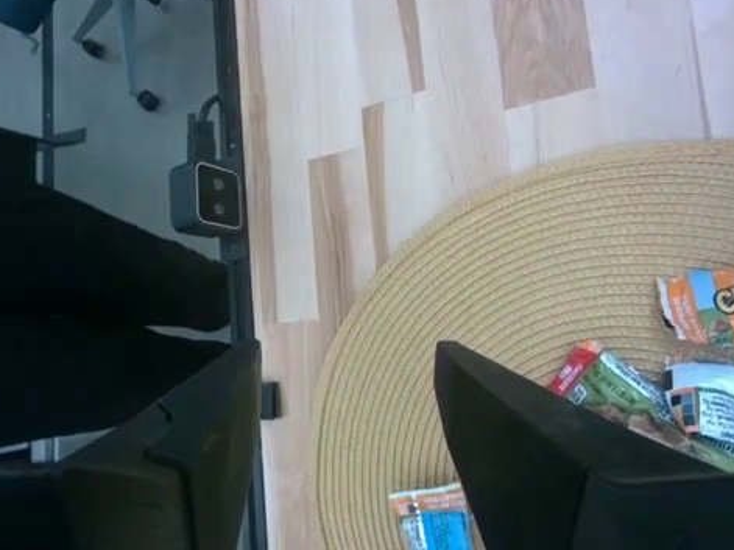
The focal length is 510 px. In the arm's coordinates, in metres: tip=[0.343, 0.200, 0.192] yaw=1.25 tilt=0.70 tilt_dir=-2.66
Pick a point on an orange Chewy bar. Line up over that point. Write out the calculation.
Orange Chewy bar: at (730, 307)
Spot straight below the gripper: (505, 339)
Offset right in the picture ~ 0.094 m
Offset up in the picture ~ 0.015 m
Picture right, in the arm's axes = (cos(yaw), sin(yaw)) = (cos(1.25), sin(1.25)) = (0.315, 0.949)
Picture up, in the arm's axes = (-sin(yaw), cos(yaw)) = (-0.949, 0.315)
Move = offset right * picture right + offset up * picture up = 0.094 * (0.315, 0.949) + 0.015 * (-0.949, 0.315) = (0.015, 0.094) m
Goal = tip + move = (0.343, 0.200) + (0.015, 0.094) = (0.358, 0.294) m
Distance to move = sqrt(0.015**2 + 0.094**2) = 0.095 m
Lined up before the move (within 0.02 m)? 0.095 >= 0.02, so no
